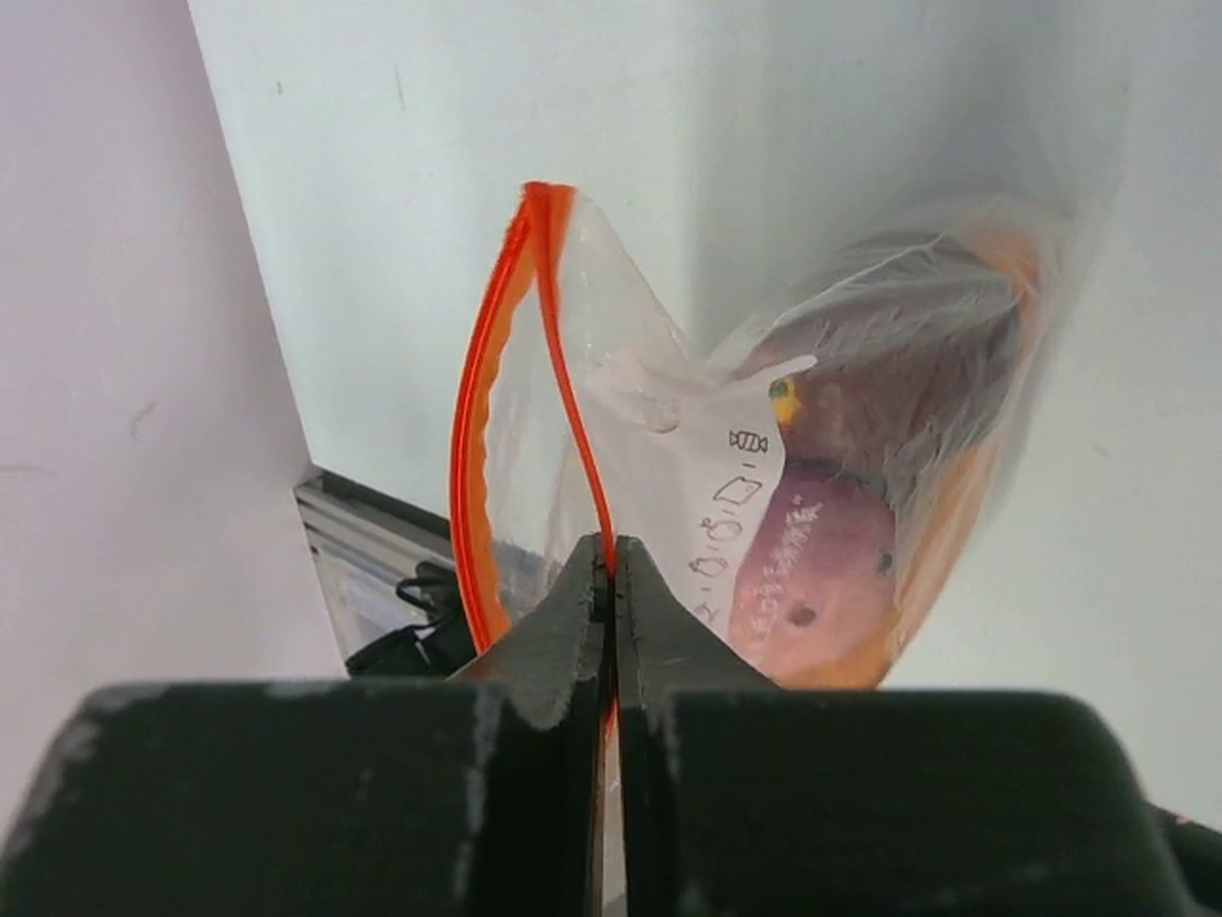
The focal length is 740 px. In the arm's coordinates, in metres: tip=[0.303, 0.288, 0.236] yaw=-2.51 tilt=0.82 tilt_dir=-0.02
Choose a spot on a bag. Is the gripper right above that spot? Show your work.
Bag: pixel (841, 480)
Going straight down, the gripper lands at: (906, 357)
Gap right in the image ≈ -0.003 m
Gap up in the image ≈ -0.035 m
Image right, in the arm's axes = (cos(yaw), sin(yaw)) = (cos(-2.51), sin(-2.51)) = (-0.807, -0.590)
Image up, in the arm's axes = (-sin(yaw), cos(yaw)) = (0.590, -0.807)
Move = gap right * image right + gap up * image up = -0.003 * (-0.807, -0.590) + (-0.035) * (0.590, -0.807) = (-0.018, 0.030) m
New position = tip + move = (0.303, 0.288) + (-0.018, 0.030) = (0.285, 0.318) m
Distance to move = sqrt((-0.018)^2 + 0.030^2) = 0.035 m
Lined up (within 0.02 m)? 0.035 >= 0.02, so no
